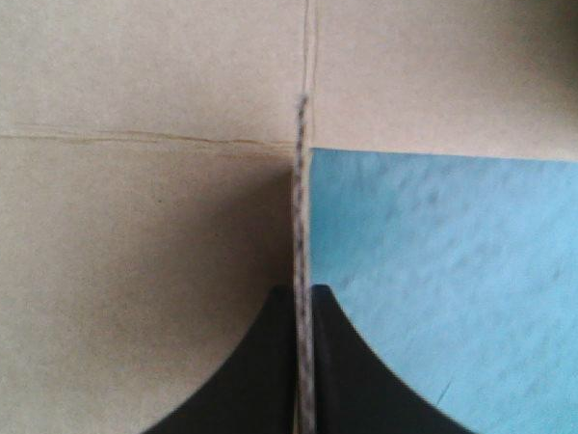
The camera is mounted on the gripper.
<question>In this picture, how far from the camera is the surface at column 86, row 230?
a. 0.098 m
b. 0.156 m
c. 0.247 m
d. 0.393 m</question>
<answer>b</answer>
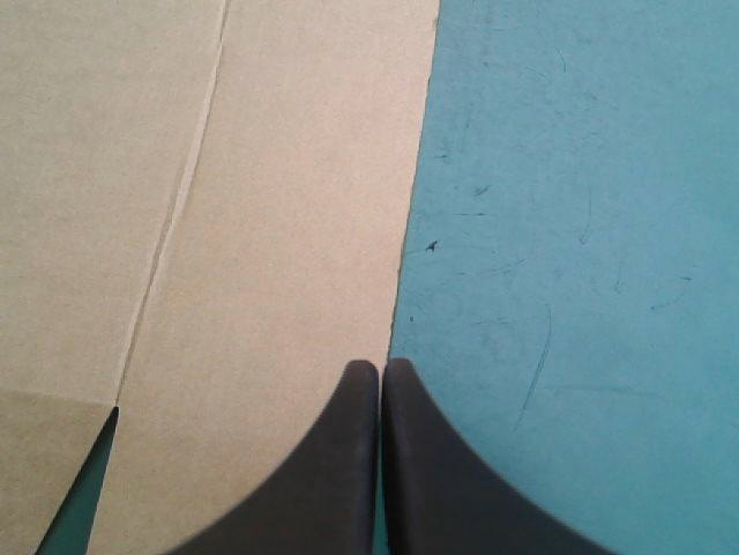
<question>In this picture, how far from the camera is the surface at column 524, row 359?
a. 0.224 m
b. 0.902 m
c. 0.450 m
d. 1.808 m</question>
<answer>a</answer>
